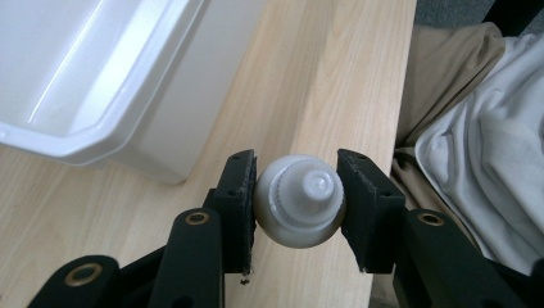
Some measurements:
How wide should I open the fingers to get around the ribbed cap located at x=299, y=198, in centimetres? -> 2.0 cm
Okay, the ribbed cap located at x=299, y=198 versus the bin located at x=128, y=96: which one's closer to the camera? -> the ribbed cap
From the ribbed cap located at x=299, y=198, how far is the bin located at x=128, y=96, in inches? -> 3.0 in
